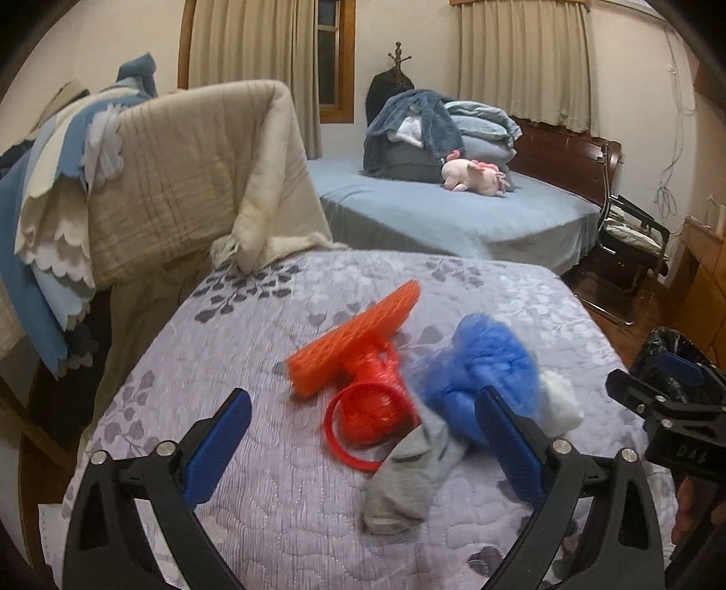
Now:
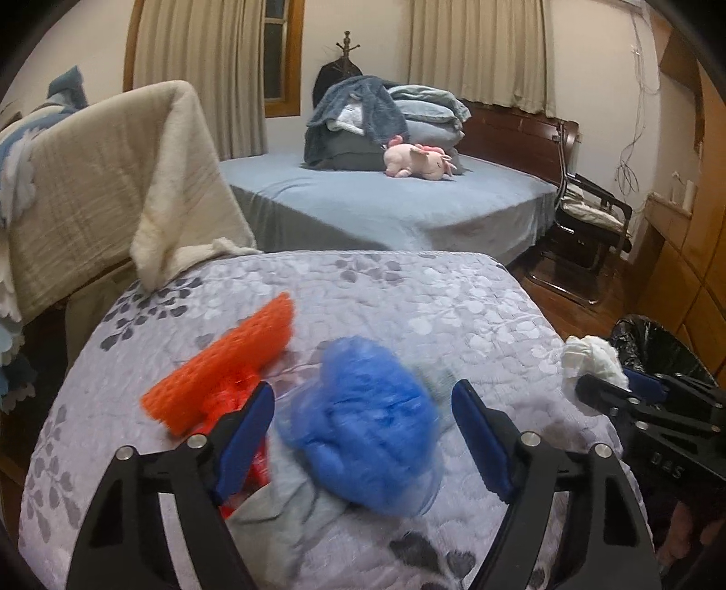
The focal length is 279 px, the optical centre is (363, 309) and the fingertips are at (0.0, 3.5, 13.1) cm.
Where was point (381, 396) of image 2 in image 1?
[505, 354]
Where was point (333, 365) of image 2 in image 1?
[465, 333]
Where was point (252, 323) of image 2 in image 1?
[393, 300]
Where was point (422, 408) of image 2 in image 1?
[530, 365]
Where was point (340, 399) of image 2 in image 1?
[477, 355]
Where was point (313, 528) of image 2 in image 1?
[445, 468]
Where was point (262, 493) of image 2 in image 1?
[416, 432]
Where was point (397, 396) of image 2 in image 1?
[515, 355]
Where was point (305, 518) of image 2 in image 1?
[439, 458]
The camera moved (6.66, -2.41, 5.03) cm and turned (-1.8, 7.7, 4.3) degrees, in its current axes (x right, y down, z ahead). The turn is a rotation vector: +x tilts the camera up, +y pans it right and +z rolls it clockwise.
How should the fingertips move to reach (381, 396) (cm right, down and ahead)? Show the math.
Match in image 1: (505, 354)
Lens distortion: too large to triangulate
Depth ~ 13.1 cm
Right of the camera = (x - centre x) * depth / focal length = (381 - 363) * 13.1 / 279 = 0.8 cm
Down from the camera = (y - centre y) * depth / focal length = (396 - 309) * 13.1 / 279 = 4.1 cm
From the fingertips = (right, down, depth) - fingertips = (0.8, 4.1, 13.1) - (0.0, 3.5, 13.1) = (0.8, 0.6, 0.0) cm
Is that point where the fingertips would close? yes
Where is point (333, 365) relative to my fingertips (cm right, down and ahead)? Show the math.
Match in image 1: (465, 333)
Lens distortion: too large to triangulate
Depth ~ 14.3 cm
Right of the camera = (x - centre x) * depth / focal length = (333 - 363) * 14.3 / 279 = -1.5 cm
Down from the camera = (y - centre y) * depth / focal length = (365 - 309) * 14.3 / 279 = 2.9 cm
From the fingertips = (right, down, depth) - fingertips = (-1.5, 2.9, 14.3) - (0.0, 3.5, 13.1) = (-1.5, -0.6, 1.2) cm
Is that point where the fingertips would close? maybe
